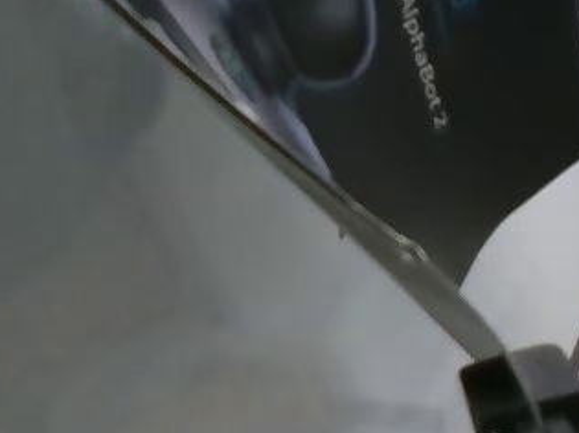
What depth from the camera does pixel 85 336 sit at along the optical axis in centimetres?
34.0

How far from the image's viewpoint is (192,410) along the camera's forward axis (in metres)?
0.387

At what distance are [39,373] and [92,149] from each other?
7.4 centimetres

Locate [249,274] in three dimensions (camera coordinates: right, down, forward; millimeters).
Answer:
(-16, 23, 431)

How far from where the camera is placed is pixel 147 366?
1.203 feet

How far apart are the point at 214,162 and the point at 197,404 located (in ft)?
0.296

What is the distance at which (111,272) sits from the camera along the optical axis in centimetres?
35.4

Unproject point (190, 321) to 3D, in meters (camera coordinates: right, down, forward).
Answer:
(-0.035, 0.037, 0.392)

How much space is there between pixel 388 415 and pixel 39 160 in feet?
0.870

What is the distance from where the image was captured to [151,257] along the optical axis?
375mm

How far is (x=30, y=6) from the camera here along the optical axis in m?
0.328

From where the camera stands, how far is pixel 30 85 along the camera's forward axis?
32.7cm

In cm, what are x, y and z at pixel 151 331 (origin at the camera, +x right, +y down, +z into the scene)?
(-4.6, 3.9, 37.1)

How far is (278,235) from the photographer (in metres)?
0.455

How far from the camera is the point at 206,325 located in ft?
1.316
